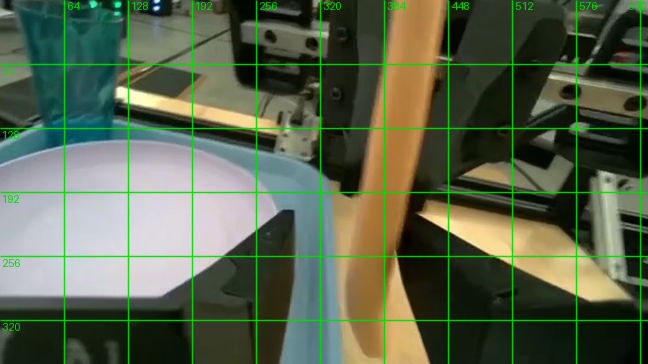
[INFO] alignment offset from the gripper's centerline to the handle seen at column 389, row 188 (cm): 0.8 to the right; 2.4 up
